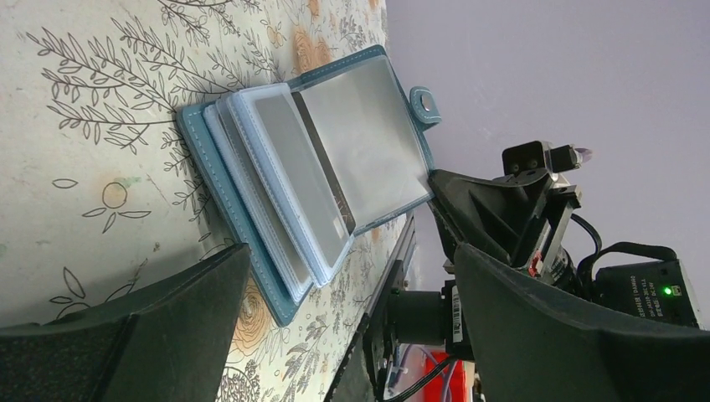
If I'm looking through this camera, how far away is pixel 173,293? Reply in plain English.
Looks like 90 mm.

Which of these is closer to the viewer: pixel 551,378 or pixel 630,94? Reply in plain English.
Pixel 551,378, it seems.

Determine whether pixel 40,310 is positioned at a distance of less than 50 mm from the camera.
No.

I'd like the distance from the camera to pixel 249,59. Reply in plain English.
About 185 mm from the camera.

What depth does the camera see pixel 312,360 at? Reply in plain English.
The camera is 241 mm from pixel 312,360.

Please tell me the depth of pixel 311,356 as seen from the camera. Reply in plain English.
239 mm from the camera.

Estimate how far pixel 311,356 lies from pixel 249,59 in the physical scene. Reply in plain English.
Roughly 186 mm in a straight line.

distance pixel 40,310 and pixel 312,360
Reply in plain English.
178 mm

